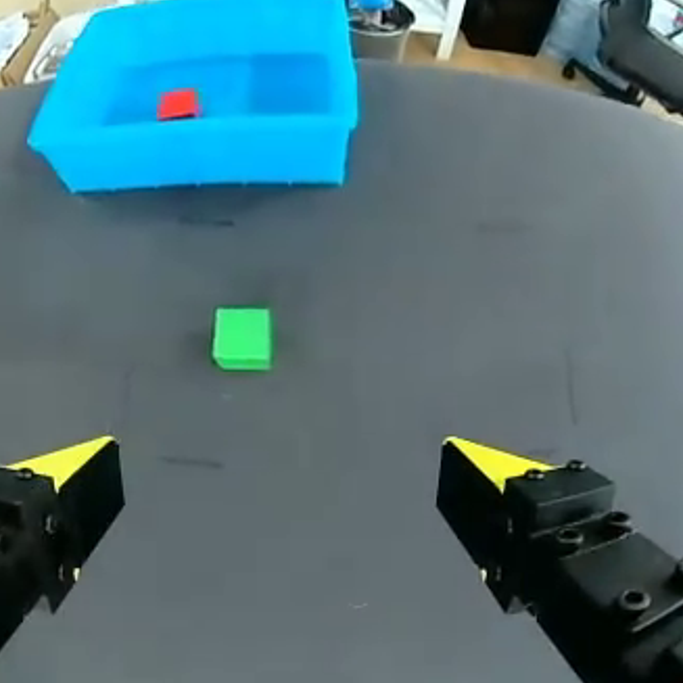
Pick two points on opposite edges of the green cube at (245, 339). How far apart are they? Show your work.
Actual size ≈ 3.4 cm
Endpoints: (212, 339), (272, 339)
Size in pixels = 272 − 212 = 60 px
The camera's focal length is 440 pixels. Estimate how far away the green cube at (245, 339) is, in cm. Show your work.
Distance = focal length × actual size / size in pixels = 440 × 3.4 / 60 = 24.9 cm
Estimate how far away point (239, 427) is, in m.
0.249
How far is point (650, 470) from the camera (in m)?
0.220
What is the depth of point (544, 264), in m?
0.284
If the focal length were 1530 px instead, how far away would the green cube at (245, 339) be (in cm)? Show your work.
Distance = focal length × actual size / size in pixels = 1530 × 3.4 / 60 = 86.7 cm
